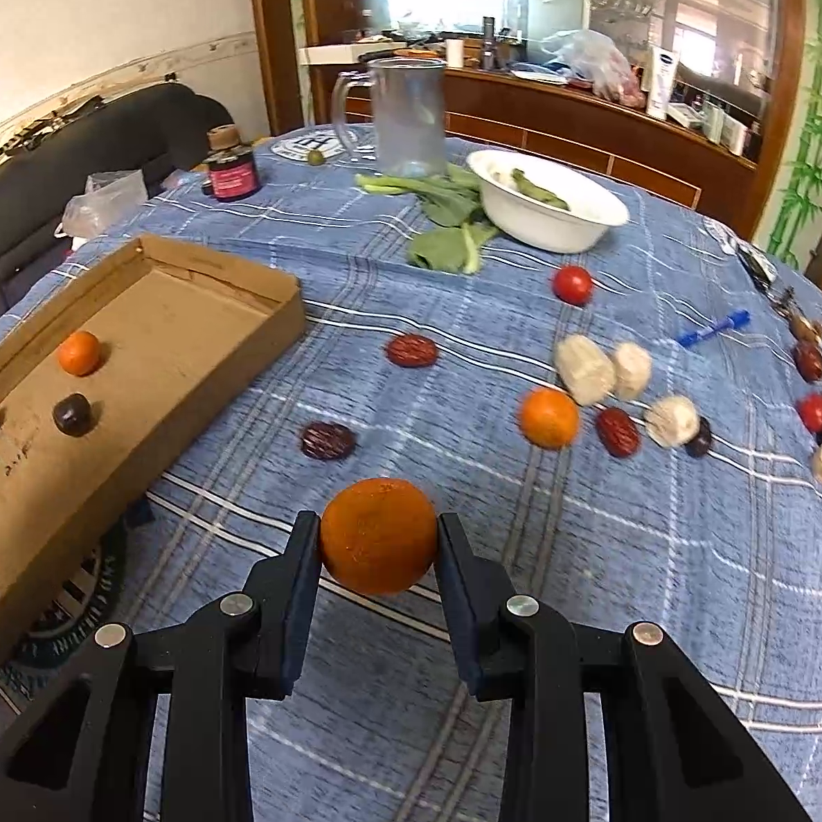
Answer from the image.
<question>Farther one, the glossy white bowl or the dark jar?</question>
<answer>The dark jar lies farther out.</answer>
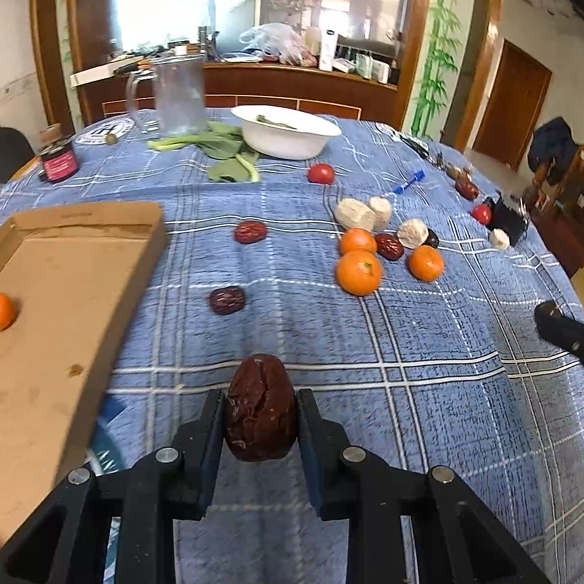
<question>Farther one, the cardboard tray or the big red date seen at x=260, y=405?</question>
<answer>The cardboard tray lies farther out.</answer>
